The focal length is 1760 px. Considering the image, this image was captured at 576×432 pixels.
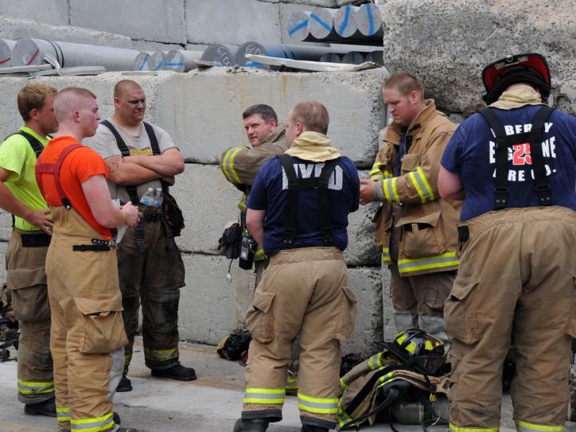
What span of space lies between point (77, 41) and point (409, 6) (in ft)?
27.2

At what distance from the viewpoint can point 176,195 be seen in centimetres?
1394

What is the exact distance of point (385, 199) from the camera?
33.9ft

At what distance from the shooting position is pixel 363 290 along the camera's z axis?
12145 millimetres

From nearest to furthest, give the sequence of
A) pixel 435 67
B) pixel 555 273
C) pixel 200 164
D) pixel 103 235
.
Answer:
pixel 555 273 < pixel 103 235 < pixel 435 67 < pixel 200 164

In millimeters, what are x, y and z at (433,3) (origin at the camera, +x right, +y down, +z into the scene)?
(913, -1329, 11018)

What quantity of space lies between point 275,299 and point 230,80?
444 centimetres

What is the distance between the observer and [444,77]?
1113 centimetres

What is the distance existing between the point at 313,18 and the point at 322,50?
1.48m

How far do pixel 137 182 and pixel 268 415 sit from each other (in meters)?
2.47

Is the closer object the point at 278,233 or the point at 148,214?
the point at 278,233

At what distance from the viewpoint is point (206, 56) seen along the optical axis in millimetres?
14943

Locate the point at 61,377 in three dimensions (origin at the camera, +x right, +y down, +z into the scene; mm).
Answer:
(-1203, 858, 9376)

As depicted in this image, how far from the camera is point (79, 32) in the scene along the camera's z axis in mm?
19063

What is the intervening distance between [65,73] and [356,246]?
4070 millimetres

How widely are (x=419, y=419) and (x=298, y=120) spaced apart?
180cm

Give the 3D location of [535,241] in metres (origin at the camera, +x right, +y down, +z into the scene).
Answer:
(1.07, 0.11, 7.59)

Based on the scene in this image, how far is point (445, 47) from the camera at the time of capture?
11.0 metres

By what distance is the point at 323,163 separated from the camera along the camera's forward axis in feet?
29.3

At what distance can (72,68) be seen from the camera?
1554 cm

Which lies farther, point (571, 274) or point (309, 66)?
point (309, 66)

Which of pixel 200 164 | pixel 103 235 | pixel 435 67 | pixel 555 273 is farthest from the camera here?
pixel 200 164
